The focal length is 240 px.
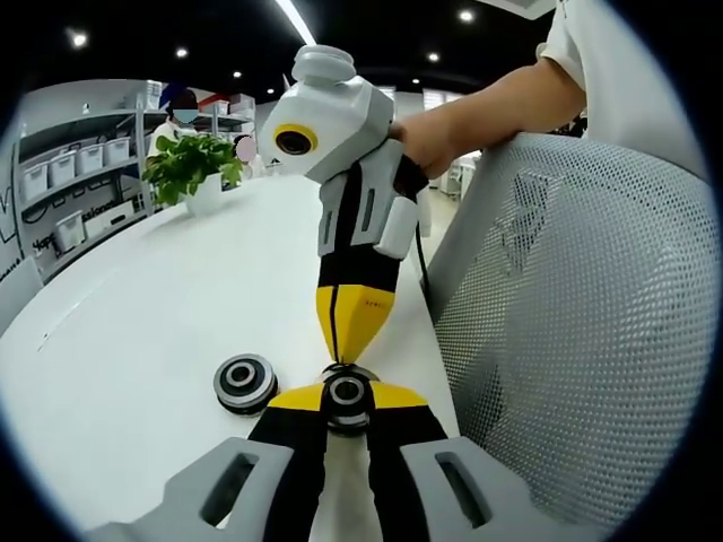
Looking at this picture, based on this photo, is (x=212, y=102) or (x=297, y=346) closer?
(x=297, y=346)

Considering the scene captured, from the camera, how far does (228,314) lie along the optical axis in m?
0.215

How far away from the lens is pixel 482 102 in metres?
0.163

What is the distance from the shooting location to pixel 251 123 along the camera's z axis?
368.9 cm

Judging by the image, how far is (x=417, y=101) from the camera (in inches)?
167.31

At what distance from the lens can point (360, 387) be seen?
12.6cm

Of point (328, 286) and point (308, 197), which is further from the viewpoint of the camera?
point (308, 197)

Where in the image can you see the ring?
[347, 425]

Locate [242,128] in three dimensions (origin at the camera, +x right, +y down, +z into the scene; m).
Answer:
(-2.239, -2.865, 3.616)

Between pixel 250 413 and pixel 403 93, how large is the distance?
5.945m

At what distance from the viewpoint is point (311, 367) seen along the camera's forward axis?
0.161m

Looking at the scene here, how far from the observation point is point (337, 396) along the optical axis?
122 millimetres

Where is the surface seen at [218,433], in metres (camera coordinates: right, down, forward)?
(-0.087, 0.099, 0.106)

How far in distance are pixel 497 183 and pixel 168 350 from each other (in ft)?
1.142

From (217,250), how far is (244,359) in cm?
30.8

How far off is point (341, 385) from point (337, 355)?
0.75 inches

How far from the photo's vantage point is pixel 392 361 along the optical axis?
0.164 m

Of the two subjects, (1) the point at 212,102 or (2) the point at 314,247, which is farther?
(1) the point at 212,102
